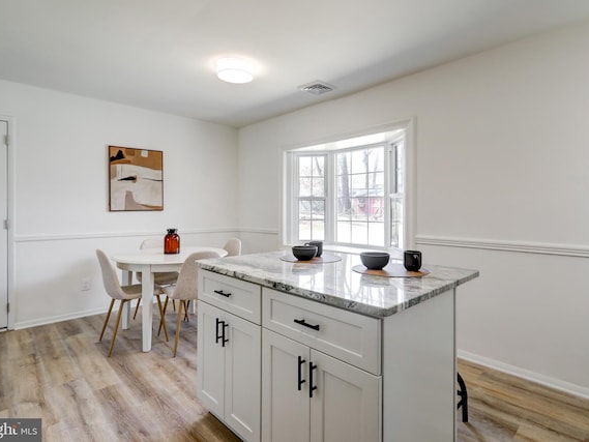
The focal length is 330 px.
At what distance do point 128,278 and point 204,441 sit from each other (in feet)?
6.49

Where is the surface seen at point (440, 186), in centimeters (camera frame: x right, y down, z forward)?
(122, -28, 273)

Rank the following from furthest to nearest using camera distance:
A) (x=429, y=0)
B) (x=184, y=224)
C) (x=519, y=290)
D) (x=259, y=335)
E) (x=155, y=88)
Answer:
(x=184, y=224) → (x=155, y=88) → (x=519, y=290) → (x=429, y=0) → (x=259, y=335)

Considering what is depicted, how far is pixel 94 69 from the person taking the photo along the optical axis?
2.92 m

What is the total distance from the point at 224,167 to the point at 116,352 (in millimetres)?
2793

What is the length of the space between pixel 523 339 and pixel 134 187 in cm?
407

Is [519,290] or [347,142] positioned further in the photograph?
[347,142]

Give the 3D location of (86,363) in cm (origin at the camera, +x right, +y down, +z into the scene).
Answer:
(-159, 109, 256)

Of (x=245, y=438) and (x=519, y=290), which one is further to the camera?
(x=519, y=290)

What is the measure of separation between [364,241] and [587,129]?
7.05 ft

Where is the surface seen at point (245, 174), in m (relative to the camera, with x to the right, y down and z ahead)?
(-0.70, -0.68, 4.81)

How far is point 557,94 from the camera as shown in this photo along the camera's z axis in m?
2.14

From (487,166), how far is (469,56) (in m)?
0.87

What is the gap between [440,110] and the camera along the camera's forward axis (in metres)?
2.71

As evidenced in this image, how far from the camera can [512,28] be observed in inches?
84.3

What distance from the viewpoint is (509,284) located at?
2.38m

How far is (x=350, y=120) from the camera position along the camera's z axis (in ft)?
11.2

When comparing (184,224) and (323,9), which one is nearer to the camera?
(323,9)

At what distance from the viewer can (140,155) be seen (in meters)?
3.96

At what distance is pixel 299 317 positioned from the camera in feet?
4.32

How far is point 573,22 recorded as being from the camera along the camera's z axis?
6.75ft

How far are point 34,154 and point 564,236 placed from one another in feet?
15.0

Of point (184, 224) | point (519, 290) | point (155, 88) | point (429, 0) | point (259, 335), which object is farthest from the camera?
point (184, 224)
